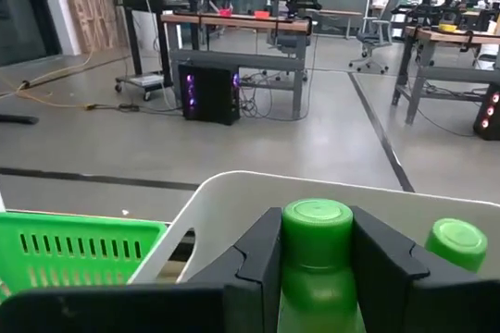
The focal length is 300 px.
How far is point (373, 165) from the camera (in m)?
2.254
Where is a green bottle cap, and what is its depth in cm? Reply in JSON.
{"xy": [317, 218], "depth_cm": 8.9}
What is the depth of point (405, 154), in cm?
245.3
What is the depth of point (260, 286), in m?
0.058
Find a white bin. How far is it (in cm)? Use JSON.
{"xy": [237, 194], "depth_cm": 19.7}
